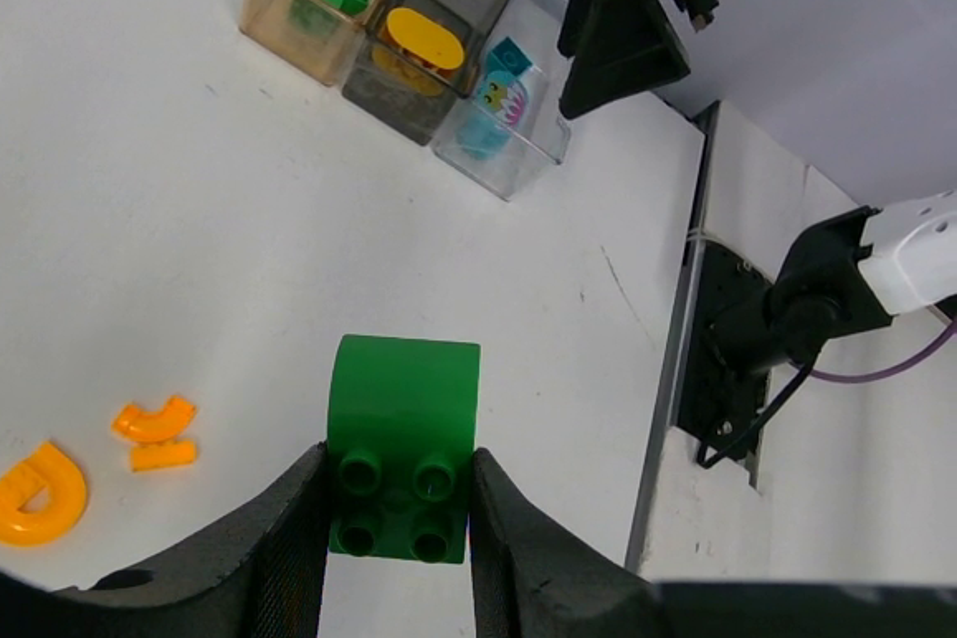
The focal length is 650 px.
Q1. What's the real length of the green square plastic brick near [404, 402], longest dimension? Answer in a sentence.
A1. It's about 1.9 inches long.

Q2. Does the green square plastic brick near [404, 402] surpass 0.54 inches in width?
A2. Yes.

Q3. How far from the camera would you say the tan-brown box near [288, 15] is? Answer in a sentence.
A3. It's roughly 16.6 inches from the lens.

